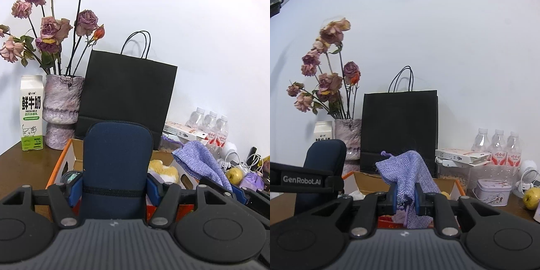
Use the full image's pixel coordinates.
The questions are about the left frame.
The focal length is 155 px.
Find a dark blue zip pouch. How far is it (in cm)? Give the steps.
Location: (116, 158)
Edges: (83, 169), (146, 173)
Size in pixels = √((146 - 83)² + (173 - 169)²) = 63 px
True size ≈ 5.8 cm
Depth = focal length × true size / size in pixels = 155 × 5.8 / 63 = 14.3 cm
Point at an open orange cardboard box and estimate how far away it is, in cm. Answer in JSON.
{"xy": [62, 161], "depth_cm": 31.9}
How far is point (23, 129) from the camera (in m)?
0.41
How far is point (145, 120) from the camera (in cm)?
43.5
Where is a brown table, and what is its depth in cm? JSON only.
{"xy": [1, 172], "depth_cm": 31.4}
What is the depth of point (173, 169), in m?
0.38
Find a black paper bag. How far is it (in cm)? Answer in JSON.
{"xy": [126, 97], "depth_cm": 42.2}
